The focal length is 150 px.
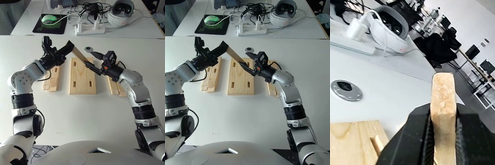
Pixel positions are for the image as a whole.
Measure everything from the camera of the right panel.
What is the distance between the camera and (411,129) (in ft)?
0.227

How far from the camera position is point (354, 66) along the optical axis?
41.9cm

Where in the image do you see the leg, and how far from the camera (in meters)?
[443,110], 0.076 meters

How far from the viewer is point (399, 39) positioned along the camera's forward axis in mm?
617

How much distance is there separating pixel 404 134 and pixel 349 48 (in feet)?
1.451

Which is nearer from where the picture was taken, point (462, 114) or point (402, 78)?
point (462, 114)

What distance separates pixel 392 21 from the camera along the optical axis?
0.803 meters

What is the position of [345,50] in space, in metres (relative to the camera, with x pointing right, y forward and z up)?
(-0.174, 0.454, 0.083)

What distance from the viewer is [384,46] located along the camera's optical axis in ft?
2.037

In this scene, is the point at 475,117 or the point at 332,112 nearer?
the point at 475,117

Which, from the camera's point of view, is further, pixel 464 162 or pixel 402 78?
pixel 402 78

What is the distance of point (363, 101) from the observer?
1.111ft

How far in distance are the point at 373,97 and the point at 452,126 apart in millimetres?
310

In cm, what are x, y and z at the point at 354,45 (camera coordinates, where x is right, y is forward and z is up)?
(-15.4, 46.8, 10.0)

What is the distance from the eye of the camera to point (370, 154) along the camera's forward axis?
0.225 metres

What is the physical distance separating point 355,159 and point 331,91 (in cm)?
14.9

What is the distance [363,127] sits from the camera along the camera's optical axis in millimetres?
255

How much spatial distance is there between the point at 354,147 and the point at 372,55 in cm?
36.1
